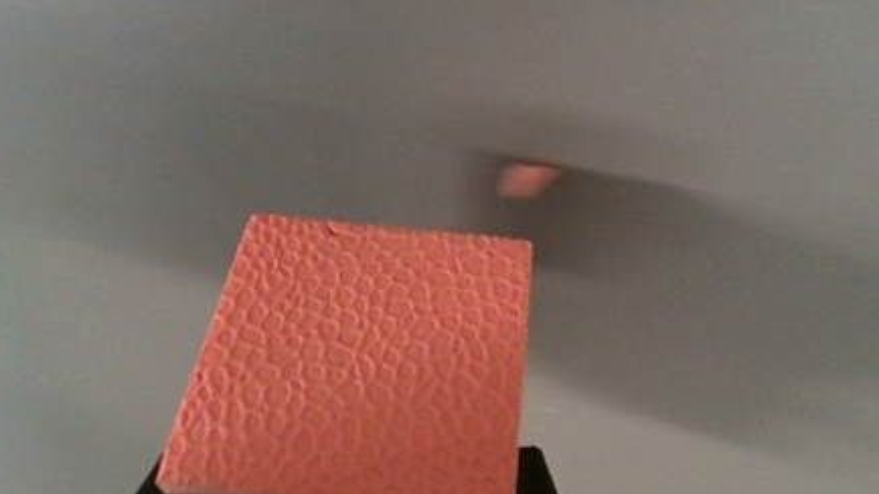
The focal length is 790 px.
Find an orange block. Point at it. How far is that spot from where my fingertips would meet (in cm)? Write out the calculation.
Where the fingertips would meet: pixel (352, 480), depth: about 16.4 cm
Orange block: pixel (339, 464), depth: about 12.3 cm
Ahead = object depth - fingertip depth = 12.3 - 16.4 = -4.1 cm
Right of the fingertips: about 0.1 cm
Down from the fingertips: about -1.7 cm
Distance = sqrt(ahead^2 + right^2 + down^2) = sqrt((-4.1)^2 + 0.1^2 + (-1.7)^2) = 4.4 cm
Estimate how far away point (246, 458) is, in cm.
12.5
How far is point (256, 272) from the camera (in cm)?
15.0
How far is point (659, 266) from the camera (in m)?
0.197
